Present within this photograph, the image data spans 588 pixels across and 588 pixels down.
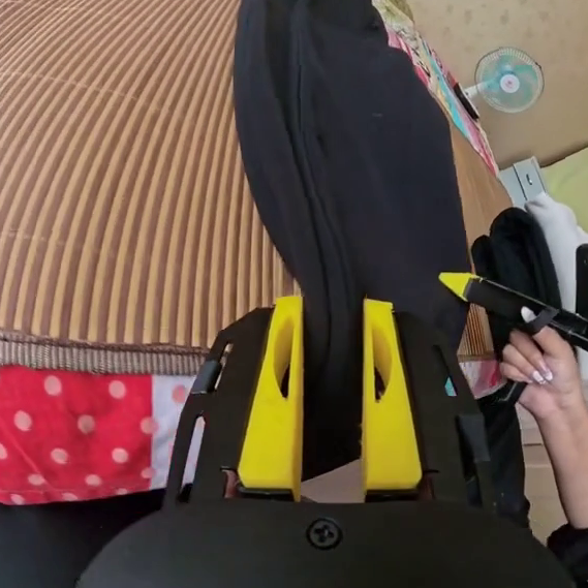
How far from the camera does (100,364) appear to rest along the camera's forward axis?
12.5 centimetres

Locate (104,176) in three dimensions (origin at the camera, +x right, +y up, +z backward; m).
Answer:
(-0.112, 0.069, -0.146)

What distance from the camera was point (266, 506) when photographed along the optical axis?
0.05m

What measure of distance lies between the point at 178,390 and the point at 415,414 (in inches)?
5.02

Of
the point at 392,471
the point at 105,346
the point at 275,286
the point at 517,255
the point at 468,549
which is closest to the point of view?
the point at 468,549

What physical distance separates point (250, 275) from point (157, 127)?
124 mm

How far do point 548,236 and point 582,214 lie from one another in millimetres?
2232

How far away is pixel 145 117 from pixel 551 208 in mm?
696

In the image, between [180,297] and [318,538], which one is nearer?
[318,538]

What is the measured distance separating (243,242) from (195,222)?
35 millimetres

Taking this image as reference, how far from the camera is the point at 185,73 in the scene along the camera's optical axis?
200mm

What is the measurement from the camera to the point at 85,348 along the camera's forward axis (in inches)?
4.80

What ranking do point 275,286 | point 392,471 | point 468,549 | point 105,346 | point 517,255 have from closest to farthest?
point 468,549
point 392,471
point 105,346
point 275,286
point 517,255

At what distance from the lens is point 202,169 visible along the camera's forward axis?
7.51 inches

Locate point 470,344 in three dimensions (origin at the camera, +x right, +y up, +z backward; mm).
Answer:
(306, -87, -442)

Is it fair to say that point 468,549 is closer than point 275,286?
Yes

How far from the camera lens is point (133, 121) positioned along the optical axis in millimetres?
164

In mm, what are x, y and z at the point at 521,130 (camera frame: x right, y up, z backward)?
(1647, 1269, -1558)

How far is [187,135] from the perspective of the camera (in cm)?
18.9

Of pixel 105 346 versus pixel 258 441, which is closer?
pixel 258 441

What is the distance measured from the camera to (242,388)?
8.3 cm

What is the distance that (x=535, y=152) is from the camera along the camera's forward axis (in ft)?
5.67

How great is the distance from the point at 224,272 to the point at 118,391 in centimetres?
9.4
